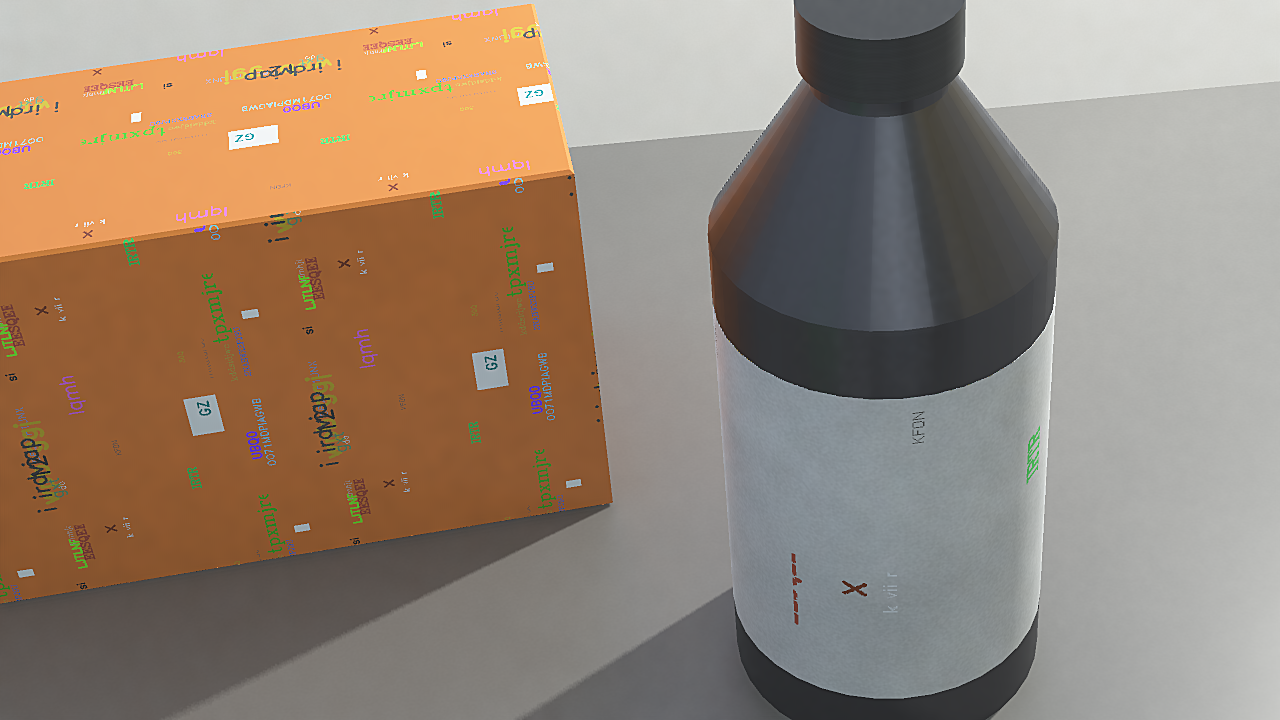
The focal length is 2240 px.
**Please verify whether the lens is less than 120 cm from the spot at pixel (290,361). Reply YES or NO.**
YES

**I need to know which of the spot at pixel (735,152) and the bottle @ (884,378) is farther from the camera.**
the spot at pixel (735,152)

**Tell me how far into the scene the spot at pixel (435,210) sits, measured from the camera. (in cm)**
47.1 cm

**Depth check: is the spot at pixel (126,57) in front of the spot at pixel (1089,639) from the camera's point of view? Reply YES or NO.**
NO

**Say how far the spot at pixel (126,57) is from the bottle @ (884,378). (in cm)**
53.4 cm

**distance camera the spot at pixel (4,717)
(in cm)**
49.5 cm

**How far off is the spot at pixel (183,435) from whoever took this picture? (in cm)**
49.9 cm

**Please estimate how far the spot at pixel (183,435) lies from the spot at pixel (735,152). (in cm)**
20.6 cm

